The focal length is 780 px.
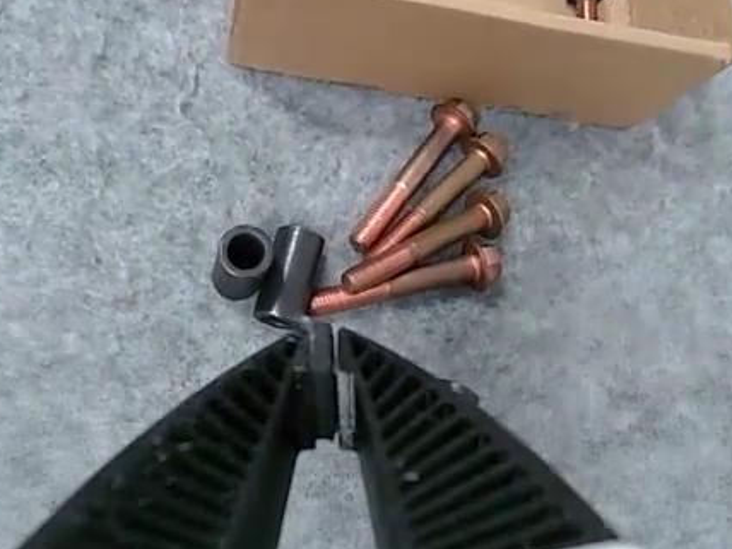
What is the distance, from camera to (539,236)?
30.2 cm

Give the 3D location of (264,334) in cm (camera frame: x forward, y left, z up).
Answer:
(26.2, 3.4, -2.0)

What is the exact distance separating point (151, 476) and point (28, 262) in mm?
177

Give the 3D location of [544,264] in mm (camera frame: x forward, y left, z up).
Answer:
(299, -69, 4)

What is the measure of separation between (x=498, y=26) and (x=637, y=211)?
4.28 inches

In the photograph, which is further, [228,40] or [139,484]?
[228,40]

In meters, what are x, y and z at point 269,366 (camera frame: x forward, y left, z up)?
(0.126, 0.015, -0.015)

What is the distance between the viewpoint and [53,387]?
0.801ft

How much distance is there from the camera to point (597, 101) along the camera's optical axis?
295 millimetres

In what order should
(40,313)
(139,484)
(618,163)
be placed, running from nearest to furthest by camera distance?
(139,484)
(40,313)
(618,163)

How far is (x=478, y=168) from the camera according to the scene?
0.941ft

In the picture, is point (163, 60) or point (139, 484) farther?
point (163, 60)

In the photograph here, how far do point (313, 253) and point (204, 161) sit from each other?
5.2 cm

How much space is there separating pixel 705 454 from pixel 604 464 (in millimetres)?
41

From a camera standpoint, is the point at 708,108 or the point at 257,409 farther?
the point at 708,108

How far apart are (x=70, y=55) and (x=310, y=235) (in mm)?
103

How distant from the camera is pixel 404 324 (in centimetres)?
27.7

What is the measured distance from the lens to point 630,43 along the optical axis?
25.2 cm

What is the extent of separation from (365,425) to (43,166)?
187 mm

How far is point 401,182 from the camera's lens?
28.0 centimetres

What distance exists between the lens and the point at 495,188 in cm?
30.2

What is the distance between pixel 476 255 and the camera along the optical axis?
0.277 meters

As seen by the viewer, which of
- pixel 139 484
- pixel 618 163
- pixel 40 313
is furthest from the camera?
pixel 618 163
